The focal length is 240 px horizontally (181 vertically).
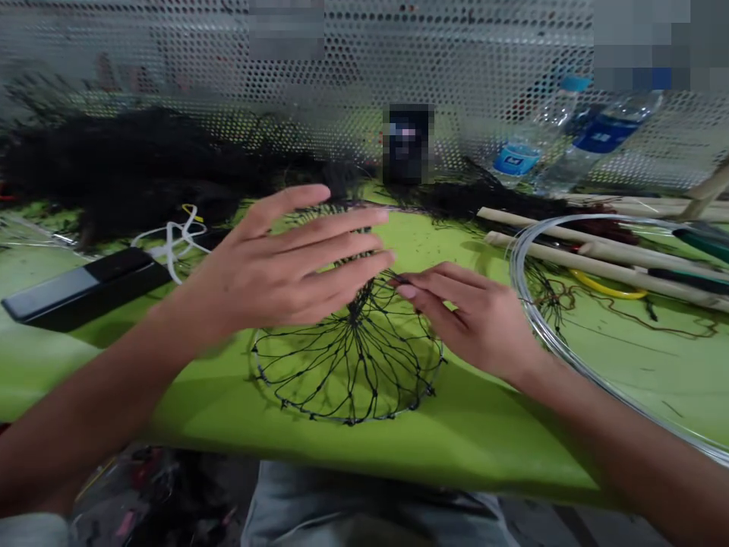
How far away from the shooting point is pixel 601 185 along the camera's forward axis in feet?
1.882

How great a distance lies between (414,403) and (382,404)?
29 mm

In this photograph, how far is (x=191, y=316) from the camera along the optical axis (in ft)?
0.479

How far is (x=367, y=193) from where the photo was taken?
492 mm

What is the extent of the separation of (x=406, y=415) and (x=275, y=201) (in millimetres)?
249

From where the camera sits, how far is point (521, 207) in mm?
472

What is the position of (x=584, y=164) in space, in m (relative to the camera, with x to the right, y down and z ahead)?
(0.391, -0.259, 0.448)

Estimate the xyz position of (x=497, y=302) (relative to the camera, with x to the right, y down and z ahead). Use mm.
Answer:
(91, 26, 170)

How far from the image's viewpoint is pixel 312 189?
123mm

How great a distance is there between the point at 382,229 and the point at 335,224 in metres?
0.292

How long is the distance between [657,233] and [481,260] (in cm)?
36.8

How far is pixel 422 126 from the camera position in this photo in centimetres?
46.3

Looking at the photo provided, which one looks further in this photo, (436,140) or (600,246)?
(436,140)

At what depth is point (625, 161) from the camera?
675 mm

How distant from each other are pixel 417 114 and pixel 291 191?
1.651 feet

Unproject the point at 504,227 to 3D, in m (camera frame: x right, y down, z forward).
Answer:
(0.239, -0.106, 0.426)

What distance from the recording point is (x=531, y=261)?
378 millimetres

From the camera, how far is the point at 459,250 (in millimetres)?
387

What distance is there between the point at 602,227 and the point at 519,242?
0.205 metres
